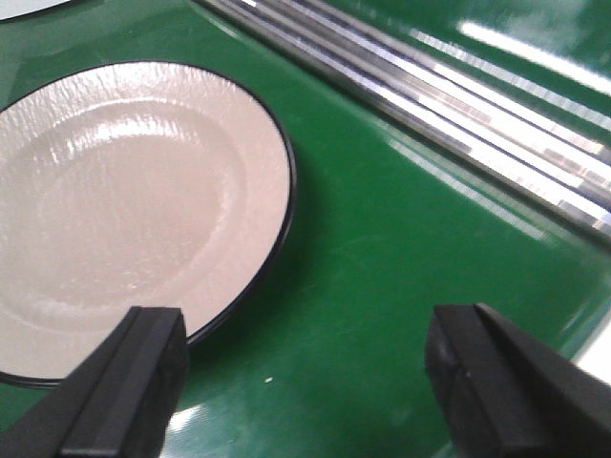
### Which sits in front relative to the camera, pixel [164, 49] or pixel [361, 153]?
pixel [361, 153]

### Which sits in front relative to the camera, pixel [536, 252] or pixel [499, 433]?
pixel [499, 433]

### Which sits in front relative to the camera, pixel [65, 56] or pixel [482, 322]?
pixel [482, 322]

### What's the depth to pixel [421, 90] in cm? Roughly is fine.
38

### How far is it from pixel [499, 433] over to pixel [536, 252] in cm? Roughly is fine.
24

